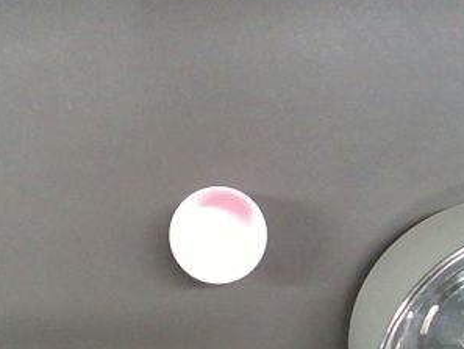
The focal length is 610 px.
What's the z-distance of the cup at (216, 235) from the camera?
It's roughly 19.9 inches from the lens.
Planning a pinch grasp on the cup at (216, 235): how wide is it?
Maybe 3.1 inches.
